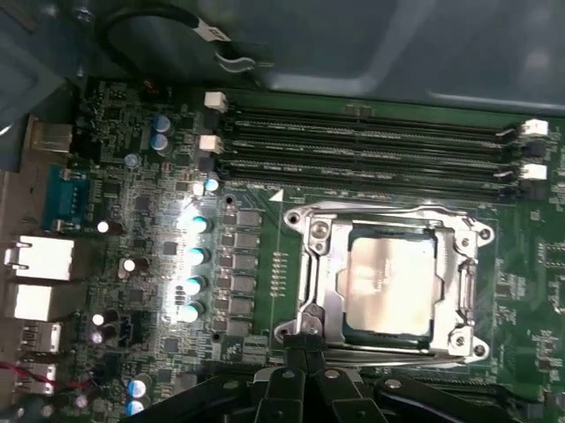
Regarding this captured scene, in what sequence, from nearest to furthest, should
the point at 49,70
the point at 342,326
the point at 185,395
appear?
the point at 185,395
the point at 49,70
the point at 342,326

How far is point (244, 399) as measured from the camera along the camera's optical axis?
10.4 cm

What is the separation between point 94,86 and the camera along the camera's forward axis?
0.588 feet

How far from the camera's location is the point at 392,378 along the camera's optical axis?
11.1cm

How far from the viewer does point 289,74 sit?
172 millimetres

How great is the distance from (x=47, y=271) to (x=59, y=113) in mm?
75

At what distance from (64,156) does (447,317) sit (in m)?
0.196

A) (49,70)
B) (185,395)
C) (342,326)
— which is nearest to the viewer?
(185,395)

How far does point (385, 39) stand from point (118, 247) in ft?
0.501

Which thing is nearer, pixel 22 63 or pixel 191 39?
pixel 22 63

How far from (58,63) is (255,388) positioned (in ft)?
0.435

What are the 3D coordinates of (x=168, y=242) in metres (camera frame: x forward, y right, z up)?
(0.173, -0.057, -0.013)

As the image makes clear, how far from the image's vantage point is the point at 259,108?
6.88 inches

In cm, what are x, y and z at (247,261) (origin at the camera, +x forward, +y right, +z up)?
(16.6, -1.6, -2.2)

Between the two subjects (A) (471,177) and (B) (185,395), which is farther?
(A) (471,177)

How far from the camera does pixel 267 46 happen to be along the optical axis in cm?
14.9

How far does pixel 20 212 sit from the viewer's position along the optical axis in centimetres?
14.8

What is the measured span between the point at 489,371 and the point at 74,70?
8.97 inches

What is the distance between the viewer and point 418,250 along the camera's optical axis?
0.165 meters

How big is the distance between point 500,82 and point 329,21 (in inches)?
3.40

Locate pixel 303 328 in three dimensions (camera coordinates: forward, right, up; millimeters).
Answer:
(165, 10, -53)

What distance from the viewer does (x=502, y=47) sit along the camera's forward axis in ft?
0.426

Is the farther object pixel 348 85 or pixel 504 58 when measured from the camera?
pixel 348 85
